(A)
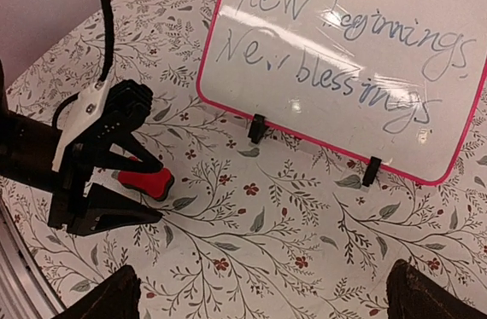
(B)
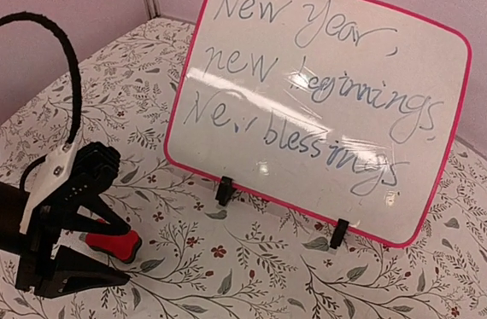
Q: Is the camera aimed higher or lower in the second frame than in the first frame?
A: Higher.
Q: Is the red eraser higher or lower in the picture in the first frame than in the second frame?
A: Higher.
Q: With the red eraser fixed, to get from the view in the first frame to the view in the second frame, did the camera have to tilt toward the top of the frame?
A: Yes.
